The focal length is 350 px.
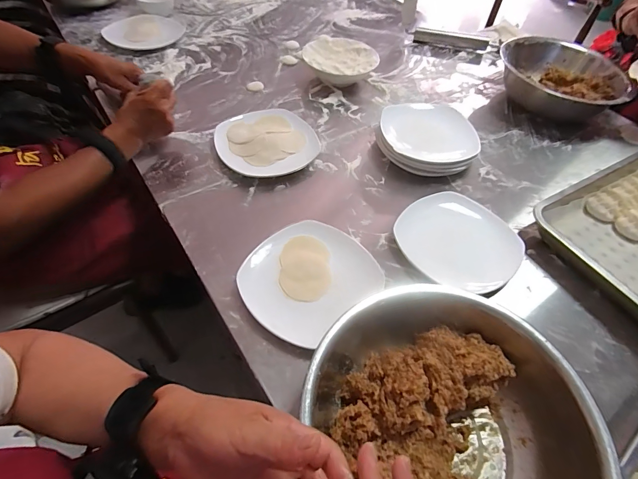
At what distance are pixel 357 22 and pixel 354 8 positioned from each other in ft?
0.318

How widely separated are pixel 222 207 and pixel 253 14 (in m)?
0.740

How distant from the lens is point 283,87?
2.596ft

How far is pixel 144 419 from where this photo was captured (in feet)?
0.856

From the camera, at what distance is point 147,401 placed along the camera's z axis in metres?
0.270

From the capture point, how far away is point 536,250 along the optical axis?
1.854 ft

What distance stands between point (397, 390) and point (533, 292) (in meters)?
0.295

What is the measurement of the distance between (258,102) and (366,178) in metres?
0.308

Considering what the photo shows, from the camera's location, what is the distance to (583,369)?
1.438 ft

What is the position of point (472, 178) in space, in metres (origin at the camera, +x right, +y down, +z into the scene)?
(0.284, -0.113, 0.648)

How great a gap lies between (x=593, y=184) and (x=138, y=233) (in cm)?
78.7

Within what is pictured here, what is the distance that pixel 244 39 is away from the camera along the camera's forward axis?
0.928 meters

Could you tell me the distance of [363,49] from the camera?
82.6cm

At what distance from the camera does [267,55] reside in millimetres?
880

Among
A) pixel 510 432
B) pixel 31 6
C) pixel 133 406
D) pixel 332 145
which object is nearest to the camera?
pixel 133 406

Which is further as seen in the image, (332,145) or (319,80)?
(319,80)

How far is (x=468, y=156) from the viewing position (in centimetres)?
60.9

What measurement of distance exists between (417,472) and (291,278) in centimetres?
26.6

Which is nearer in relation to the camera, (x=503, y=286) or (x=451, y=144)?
(x=503, y=286)

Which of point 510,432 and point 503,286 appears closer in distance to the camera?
point 510,432

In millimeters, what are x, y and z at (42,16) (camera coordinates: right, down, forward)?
(-863, -695, 1117)

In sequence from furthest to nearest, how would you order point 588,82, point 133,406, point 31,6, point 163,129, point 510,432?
point 31,6 → point 588,82 → point 163,129 → point 510,432 → point 133,406

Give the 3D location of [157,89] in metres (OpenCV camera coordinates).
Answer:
(-0.258, -0.240, 0.567)
